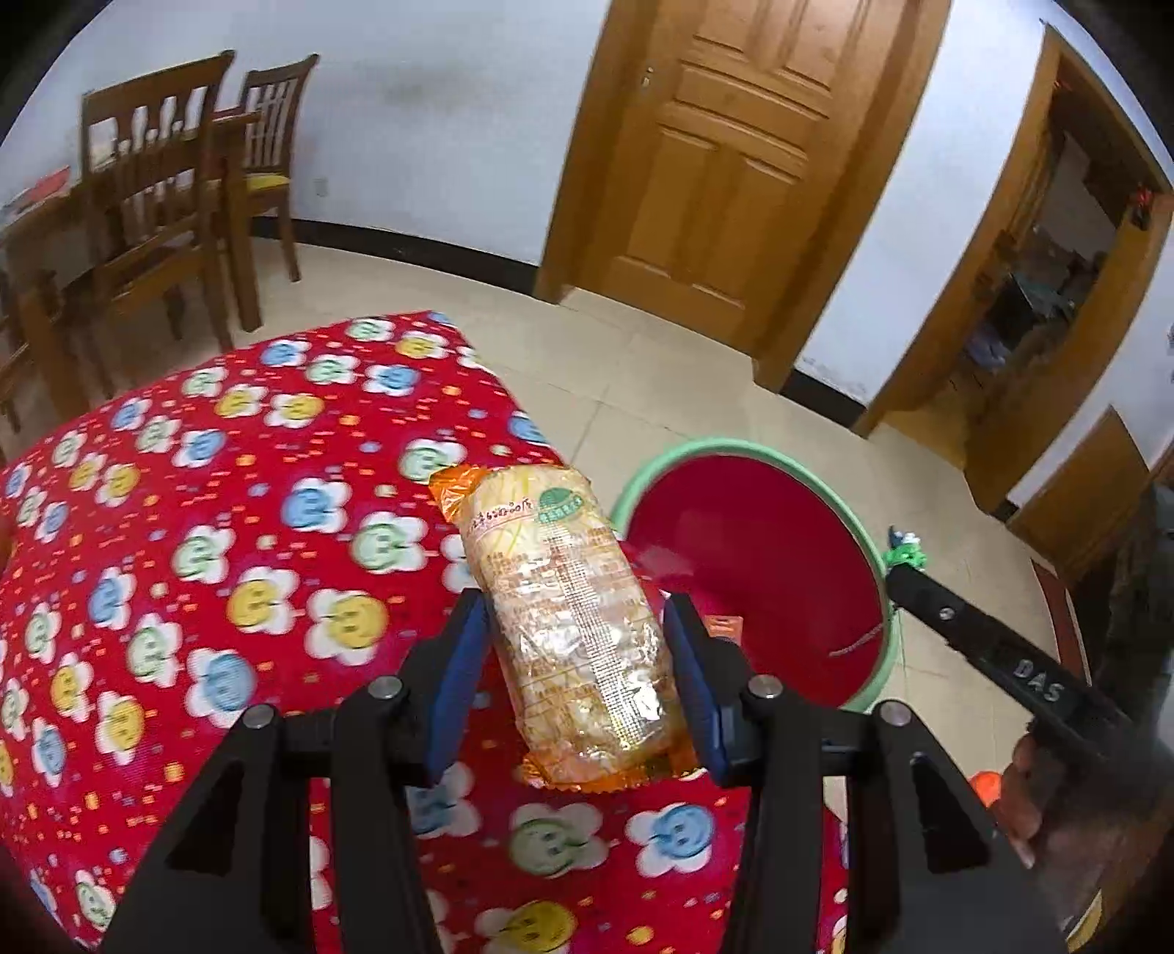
Is the orange snack packet less than 10 cm wide from edge to edge?
Yep
What is the camera-frame offset (left/right, up/down, forward/back) of the closed wooden door at (x=734, y=139) relative to the orange snack packet at (x=569, y=609)? Answer in centimetres. Roughly is fine.
Right 53 cm, up 122 cm and forward 104 cm
